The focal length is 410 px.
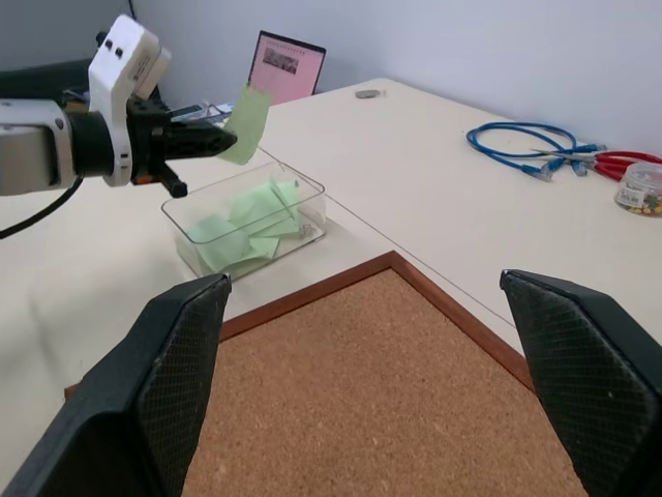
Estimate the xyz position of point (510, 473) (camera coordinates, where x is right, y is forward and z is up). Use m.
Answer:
(0.110, 0.241, -0.135)

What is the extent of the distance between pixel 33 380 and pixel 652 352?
0.395m

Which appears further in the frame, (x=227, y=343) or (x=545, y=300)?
(x=227, y=343)

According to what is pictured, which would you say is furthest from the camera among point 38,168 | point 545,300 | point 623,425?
point 38,168

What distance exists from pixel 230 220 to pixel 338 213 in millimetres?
133

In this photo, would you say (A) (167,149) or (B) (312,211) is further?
(B) (312,211)

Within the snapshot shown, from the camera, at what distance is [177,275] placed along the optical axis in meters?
0.421

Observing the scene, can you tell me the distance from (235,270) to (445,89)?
65.1 centimetres

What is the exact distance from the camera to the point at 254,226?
433 millimetres

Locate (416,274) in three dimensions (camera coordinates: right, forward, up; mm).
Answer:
(86, 390, -25)

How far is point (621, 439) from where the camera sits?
0.062 meters

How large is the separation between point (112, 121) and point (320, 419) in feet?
0.841

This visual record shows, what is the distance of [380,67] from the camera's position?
95.8cm

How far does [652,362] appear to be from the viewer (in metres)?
0.061

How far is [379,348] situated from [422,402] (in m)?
0.056

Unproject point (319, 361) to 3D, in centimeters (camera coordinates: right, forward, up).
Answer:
(-0.5, 31.5, -8.8)

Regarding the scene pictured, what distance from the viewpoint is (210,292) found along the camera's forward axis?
0.087 metres

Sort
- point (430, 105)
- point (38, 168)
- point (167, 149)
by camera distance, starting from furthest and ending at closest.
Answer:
point (430, 105) > point (167, 149) > point (38, 168)

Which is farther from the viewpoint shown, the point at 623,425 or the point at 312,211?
the point at 312,211

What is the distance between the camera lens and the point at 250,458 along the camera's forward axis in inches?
10.06

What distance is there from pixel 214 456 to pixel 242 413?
0.106 feet

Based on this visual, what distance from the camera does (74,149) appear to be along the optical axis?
0.942 ft

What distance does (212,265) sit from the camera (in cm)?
40.1
